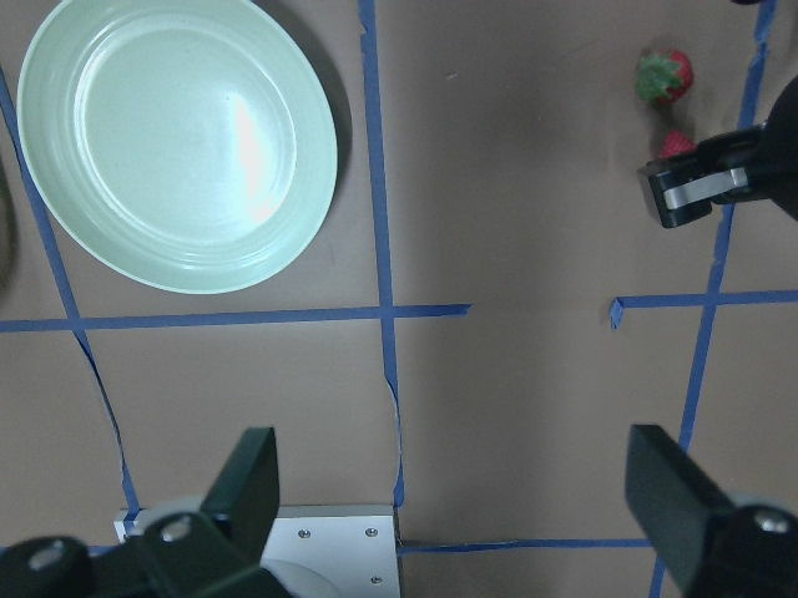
What's the move from fingertips to the strawberry at pixel [663, 71], per gripper axis? Give it in inches.
Answer: 5.1 right / 5.1 up / 8.2 forward
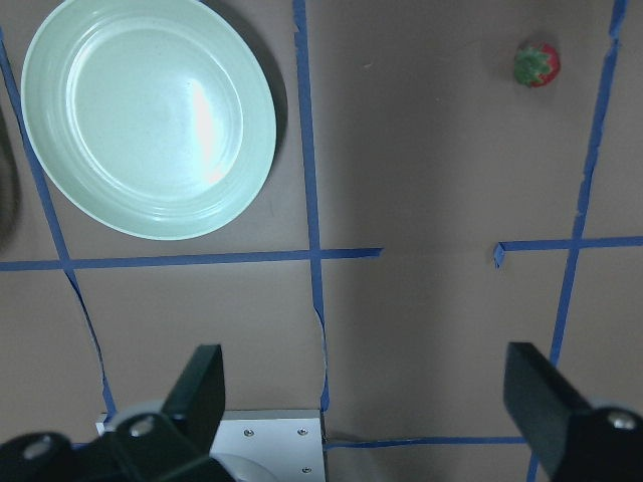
What's the move from fingertips to the strawberry, per gripper axis? Give it in inches.
Answer: 5.2 right / 5.0 up / 8.3 forward
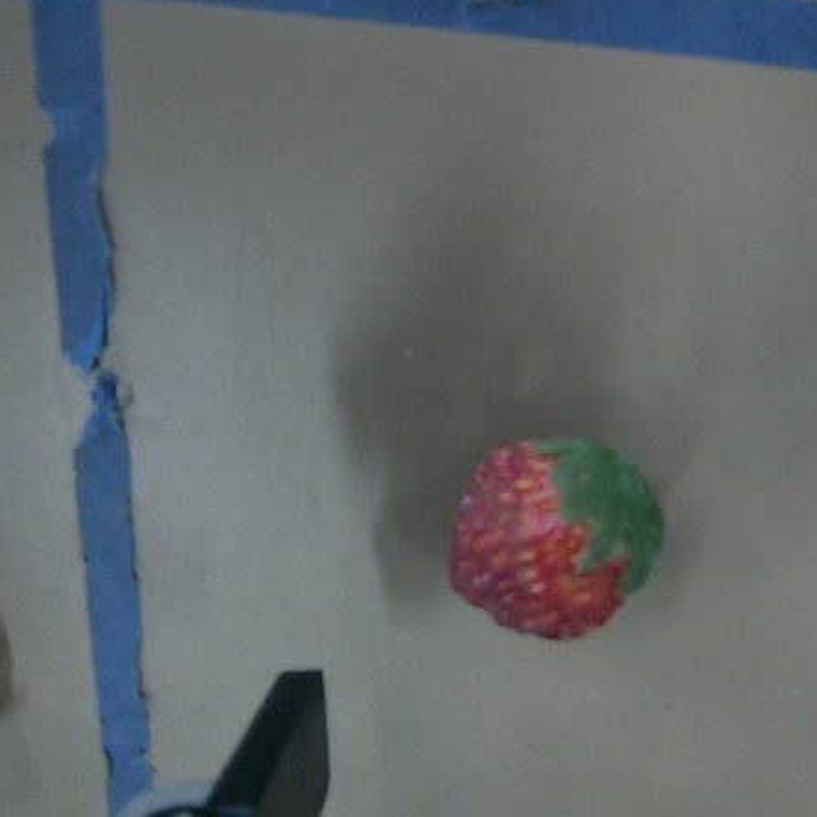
What's the move from fingertips to the strawberry at pixel [560, 530], per gripper axis? Give it in inches.
Answer: 0.2 left / 1.5 up / 1.2 back
